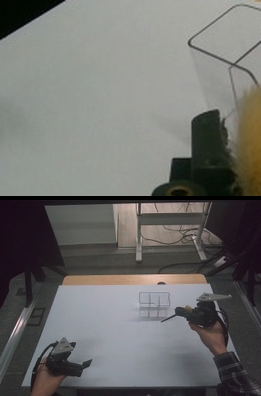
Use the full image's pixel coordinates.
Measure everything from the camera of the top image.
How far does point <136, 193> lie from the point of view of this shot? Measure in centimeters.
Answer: ~29.8cm
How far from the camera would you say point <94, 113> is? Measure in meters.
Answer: ~0.397m
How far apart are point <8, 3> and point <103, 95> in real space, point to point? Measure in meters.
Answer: ~0.653m
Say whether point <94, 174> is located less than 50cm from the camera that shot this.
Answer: yes
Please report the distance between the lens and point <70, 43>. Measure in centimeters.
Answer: ~52.7cm
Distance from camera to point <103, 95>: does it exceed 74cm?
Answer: no
